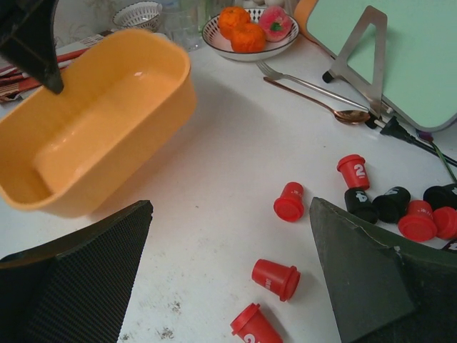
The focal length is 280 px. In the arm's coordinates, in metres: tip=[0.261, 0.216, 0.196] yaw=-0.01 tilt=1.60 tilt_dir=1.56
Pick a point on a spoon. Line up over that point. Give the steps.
Spoon: at (350, 116)
Where the gripper would land: (236, 308)
Gap right in the picture ≈ 0.184 m
Gap up in the picture ≈ 0.272 m
Picture right, in the arm's axes = (cos(yaw), sin(yaw)) = (cos(-0.01), sin(-0.01)) = (1.000, -0.010)
Picture up, in the arm's axes = (-sin(yaw), cos(yaw)) = (0.010, 1.000)
Move = gap right × picture right + gap up × picture up = 0.184 × (1.000, -0.010) + 0.272 × (0.010, 1.000) = (0.187, 0.270) m
Goal = tip + move = (0.261, 0.216) + (0.187, 0.270) = (0.448, 0.486) m
Distance to move = √(0.187² + 0.270²) = 0.328 m
Lined up before the move (within 0.02 m)? 0.328 ≥ 0.02, so no
